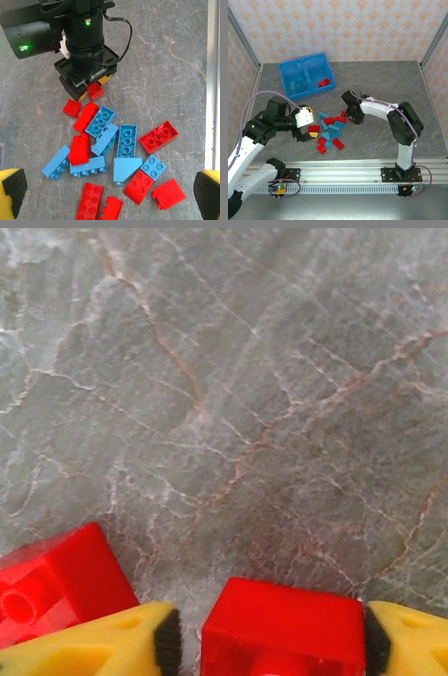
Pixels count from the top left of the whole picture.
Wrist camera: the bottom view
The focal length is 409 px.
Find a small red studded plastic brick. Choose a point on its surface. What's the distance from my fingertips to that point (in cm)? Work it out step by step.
Where the fingertips would meet: at (271, 619), depth ≈ 9.3 cm
Small red studded plastic brick: at (280, 631), depth ≈ 8.0 cm
Forward = object depth − fingertip depth = 8.0 − 9.3 = -1.3 cm
Right of the fingertips ≈ 0.2 cm
Down from the fingertips ≈ -0.3 cm
Straight-line distance = √(forward² + right² + down²) = √((-1.3)² + 0.2² + (-0.3)²) = 1.3 cm
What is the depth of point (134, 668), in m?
0.065
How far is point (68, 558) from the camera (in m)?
0.094
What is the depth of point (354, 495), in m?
0.090
